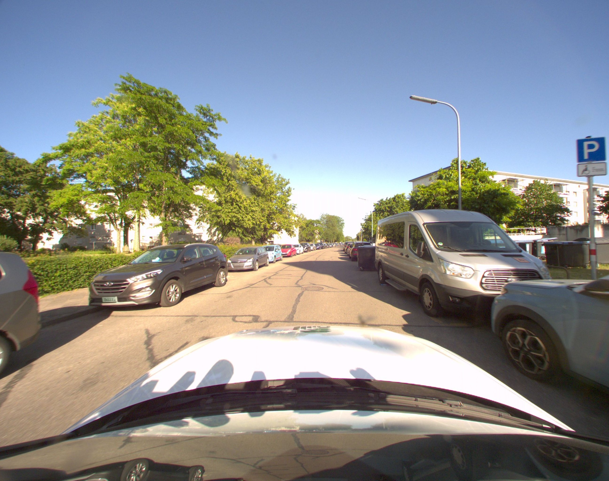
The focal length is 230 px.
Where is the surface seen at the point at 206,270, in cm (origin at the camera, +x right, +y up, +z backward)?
(-339, -103, -756)

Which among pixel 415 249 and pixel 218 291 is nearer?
pixel 415 249

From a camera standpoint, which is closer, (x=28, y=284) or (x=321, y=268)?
(x=28, y=284)

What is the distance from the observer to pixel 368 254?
12.0 m

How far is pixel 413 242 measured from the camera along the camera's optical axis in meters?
5.55

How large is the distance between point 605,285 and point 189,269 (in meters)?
7.77

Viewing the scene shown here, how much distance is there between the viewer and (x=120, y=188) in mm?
24943

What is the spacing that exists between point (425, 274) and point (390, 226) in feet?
9.40

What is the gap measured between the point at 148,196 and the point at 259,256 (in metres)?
9.15

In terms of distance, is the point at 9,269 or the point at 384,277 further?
the point at 384,277

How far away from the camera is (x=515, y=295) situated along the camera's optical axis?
8.92 ft

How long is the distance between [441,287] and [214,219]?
32.9 meters

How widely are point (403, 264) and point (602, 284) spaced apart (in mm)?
4192

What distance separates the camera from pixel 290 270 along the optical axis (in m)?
13.0

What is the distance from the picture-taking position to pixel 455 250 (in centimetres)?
462

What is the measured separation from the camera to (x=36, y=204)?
29.5 m

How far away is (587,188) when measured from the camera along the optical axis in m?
61.9

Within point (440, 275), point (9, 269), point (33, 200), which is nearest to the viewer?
point (9, 269)

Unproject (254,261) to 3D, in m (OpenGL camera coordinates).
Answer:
(-3.18, -1.31, -13.23)

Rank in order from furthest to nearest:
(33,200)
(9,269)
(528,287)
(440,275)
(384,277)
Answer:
1. (33,200)
2. (384,277)
3. (440,275)
4. (9,269)
5. (528,287)

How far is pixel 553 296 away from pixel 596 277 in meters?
0.37

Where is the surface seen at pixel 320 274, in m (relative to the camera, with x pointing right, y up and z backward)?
(0.55, -1.67, -10.77)

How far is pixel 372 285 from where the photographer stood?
8098 millimetres
